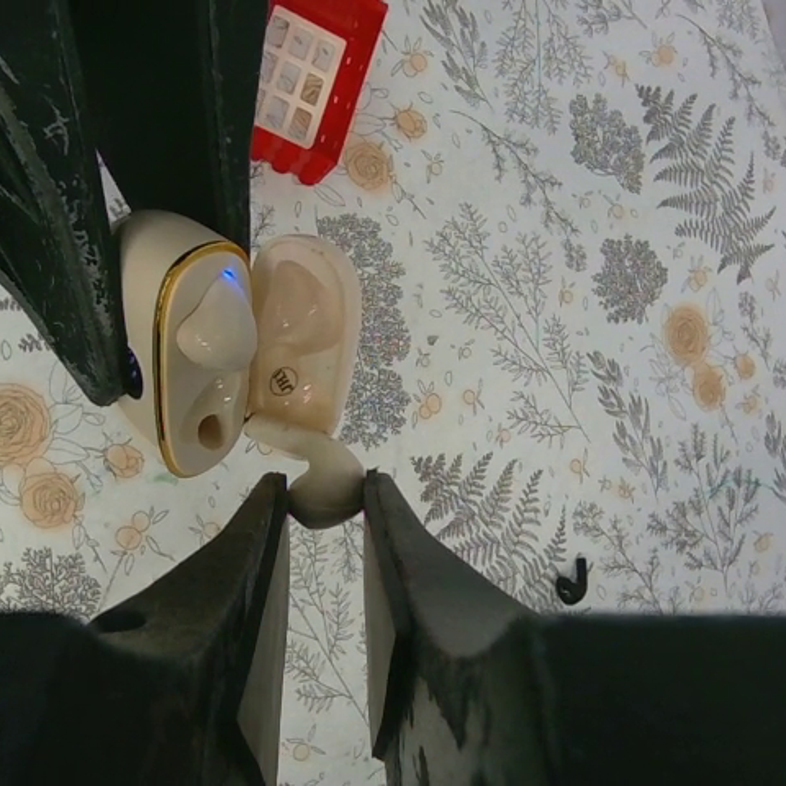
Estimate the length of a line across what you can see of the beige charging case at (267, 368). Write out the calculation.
Actual span ≈ 4.1 cm
Opposite edges: (141, 368), (352, 368)
Apparent span = 352 - 141 = 211 px
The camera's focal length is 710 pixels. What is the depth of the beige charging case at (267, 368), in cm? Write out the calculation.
Distance = focal length * actual span / apparent span = 710 * 4.1 / 211 = 13.8 cm
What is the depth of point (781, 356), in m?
0.513
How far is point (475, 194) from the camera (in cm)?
42.9
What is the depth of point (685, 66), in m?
0.490
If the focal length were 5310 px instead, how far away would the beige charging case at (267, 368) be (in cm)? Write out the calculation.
Distance = focal length * actual span / apparent span = 5310 * 4.1 / 211 = 103.2 cm
